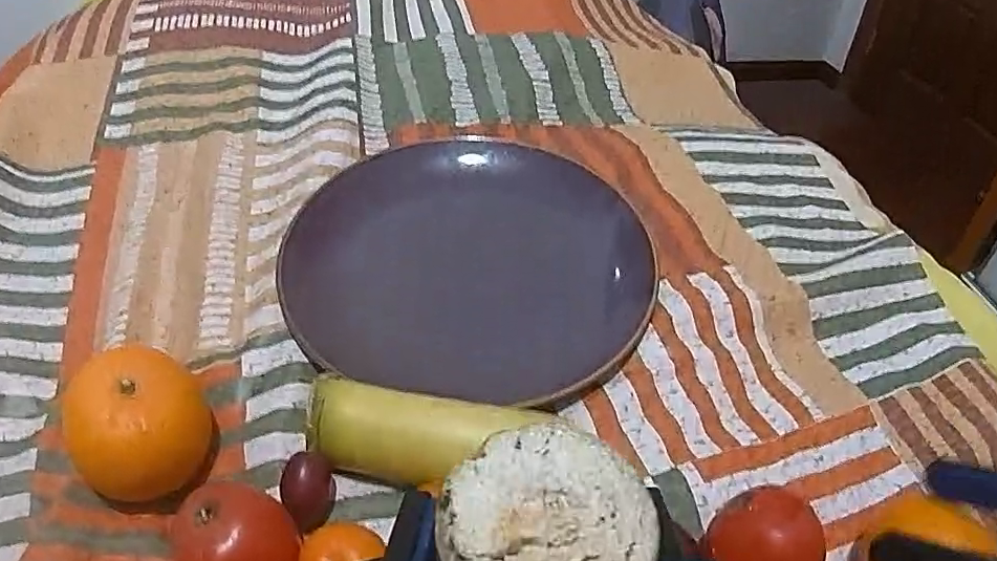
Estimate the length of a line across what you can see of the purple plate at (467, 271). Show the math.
True span ~ 19.5 cm
Edge pixels: (282, 240), (657, 297)
Span in pixels = sqrt((657 - 282)**2 + (297 - 240)**2) = 379 px
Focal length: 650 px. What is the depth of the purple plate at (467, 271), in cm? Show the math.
Depth = focal length * true span / span in pixels = 650 * 19.5 / 379 = 33.4 cm
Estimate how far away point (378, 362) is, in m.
0.280
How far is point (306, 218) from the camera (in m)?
0.327
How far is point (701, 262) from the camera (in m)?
0.354
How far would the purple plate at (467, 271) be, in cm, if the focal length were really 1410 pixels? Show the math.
Depth = focal length * true span / span in pixels = 1410 * 19.5 / 379 = 72.5 cm
